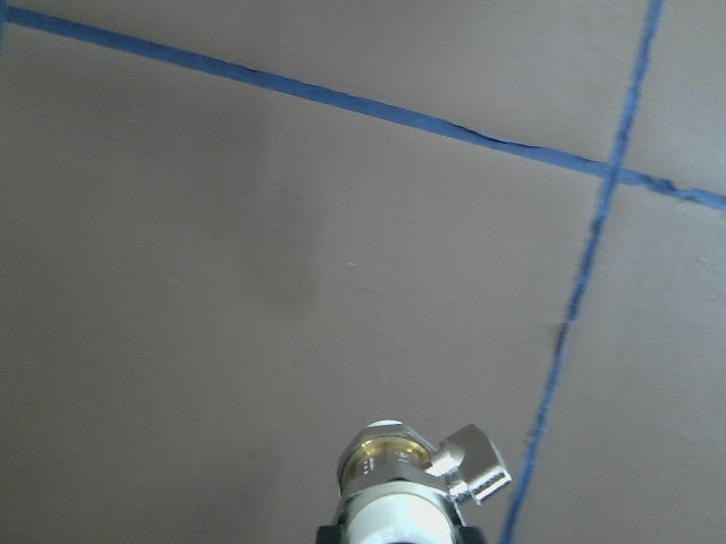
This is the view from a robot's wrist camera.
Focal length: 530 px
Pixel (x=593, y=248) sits 36 centimeters from the camera.
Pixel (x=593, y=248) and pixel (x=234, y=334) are 25 centimeters apart.
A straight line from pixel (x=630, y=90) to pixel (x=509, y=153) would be 9 centimeters long.
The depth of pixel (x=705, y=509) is 38 centimeters.
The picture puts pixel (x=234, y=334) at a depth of 34 centimeters.
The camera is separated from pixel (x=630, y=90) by 35 centimeters.
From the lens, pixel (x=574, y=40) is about 35 centimeters away.
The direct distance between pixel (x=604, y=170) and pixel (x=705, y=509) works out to 26 centimeters.
